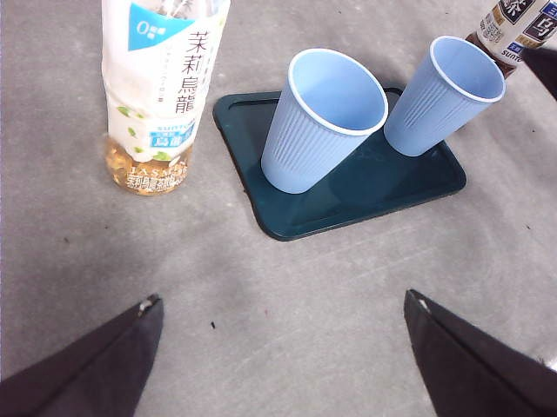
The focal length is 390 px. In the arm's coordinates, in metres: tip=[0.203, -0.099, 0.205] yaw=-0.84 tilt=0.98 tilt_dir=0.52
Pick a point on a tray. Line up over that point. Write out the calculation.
Tray: pixel (349, 209)
Where the gripper would land: (207, 398)
Error right in the image ~ 0.118 m
Error up in the image ~ 0.168 m
Image right, in the arm's axes = (cos(yaw), sin(yaw)) = (cos(-0.84), sin(-0.84)) = (0.667, -0.745)
Image up, in the arm's axes = (-sin(yaw), cos(yaw)) = (0.745, 0.667)
Move = error right * image right + error up * image up = 0.118 * (0.667, -0.745) + 0.168 * (0.745, 0.667) = (0.204, 0.024) m
Target = tip + move = (0.203, -0.099) + (0.204, 0.024) = (0.407, -0.075) m
Length of the move = sqrt(0.204**2 + 0.024**2) = 0.205 m
Lined up before moving (within 0.02 m)? 0.205 >= 0.02, so no
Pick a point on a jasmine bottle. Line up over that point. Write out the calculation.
Jasmine bottle: pixel (162, 95)
Where the gripper would land: (207, 398)
Error right in the image ~ -0.057 m
Error up in the image ~ 0.136 m
Image right, in the arm's axes = (cos(yaw), sin(yaw)) = (cos(-0.84), sin(-0.84)) = (0.667, -0.745)
Image up, in the arm's axes = (-sin(yaw), cos(yaw)) = (0.745, 0.667)
Move = error right * image right + error up * image up = -0.057 * (0.667, -0.745) + 0.136 * (0.745, 0.667) = (0.063, 0.133) m
Target = tip + move = (0.203, -0.099) + (0.063, 0.133) = (0.266, 0.034) m
Length of the move = sqrt(0.063**2 + 0.133**2) = 0.147 m
Lined up before moving (within 0.02 m)? 0.147 >= 0.02, so no
